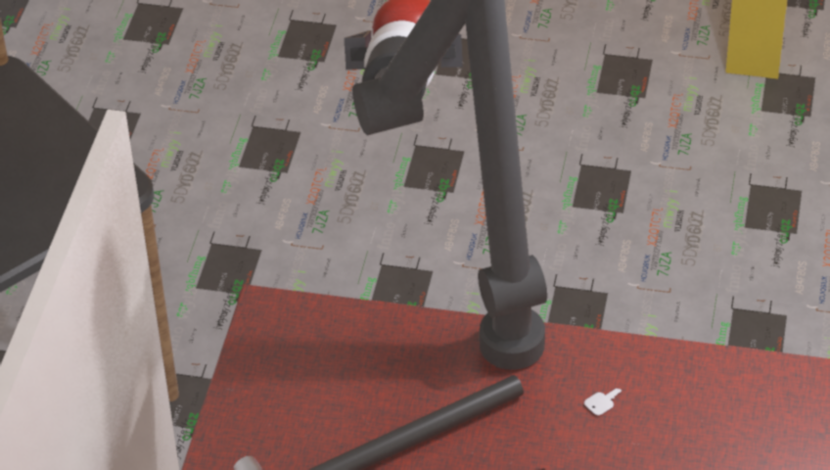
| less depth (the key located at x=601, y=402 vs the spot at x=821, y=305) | the key located at x=601, y=402 |
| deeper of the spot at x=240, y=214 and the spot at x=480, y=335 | the spot at x=240, y=214 |
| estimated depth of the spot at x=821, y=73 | 4.36 m |
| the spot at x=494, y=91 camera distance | 2.46 m |
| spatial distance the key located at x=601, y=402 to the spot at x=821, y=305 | 1.42 m |
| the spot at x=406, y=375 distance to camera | 2.66 m |
